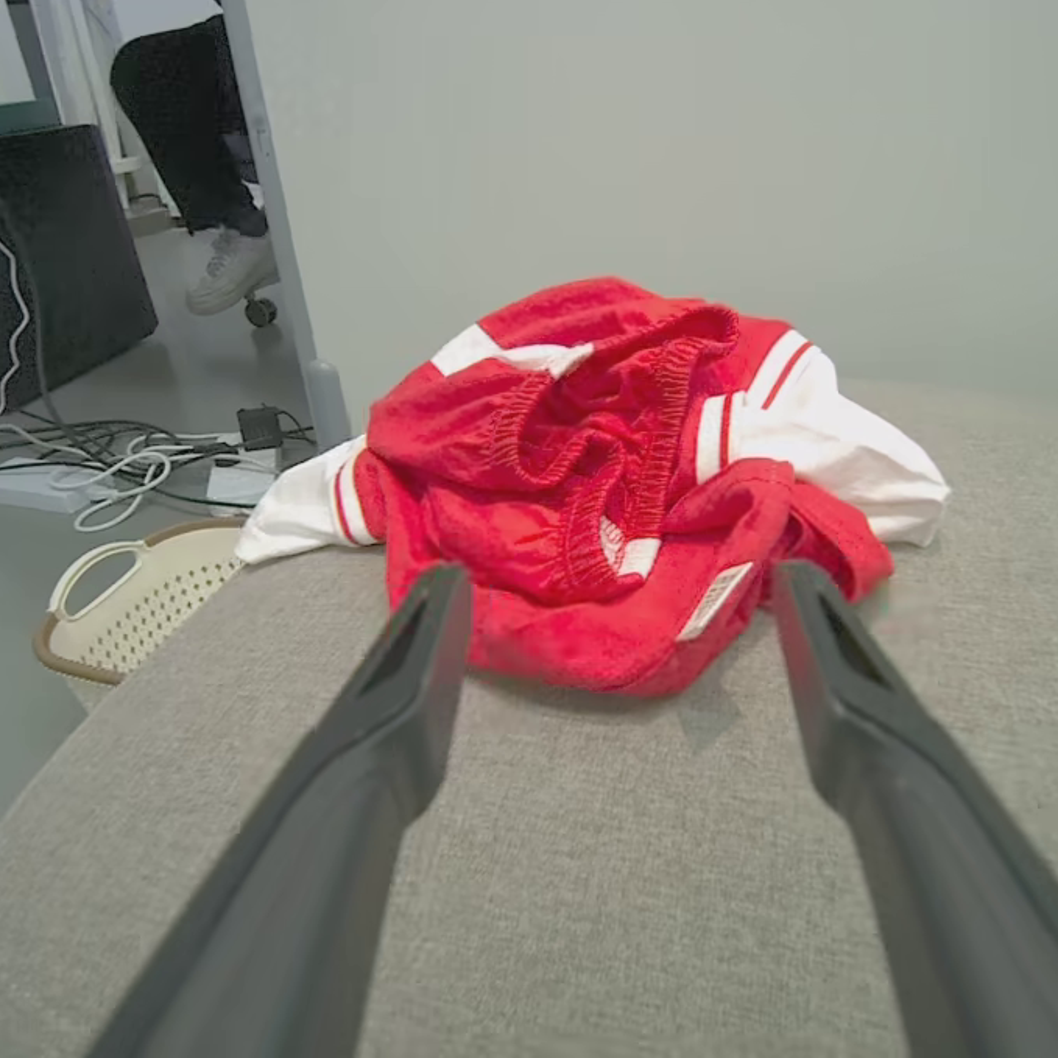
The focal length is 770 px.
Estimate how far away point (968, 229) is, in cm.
71.9
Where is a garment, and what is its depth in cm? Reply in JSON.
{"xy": [172, 66], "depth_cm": 141.9}
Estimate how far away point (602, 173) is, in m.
0.763
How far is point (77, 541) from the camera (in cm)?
110.2
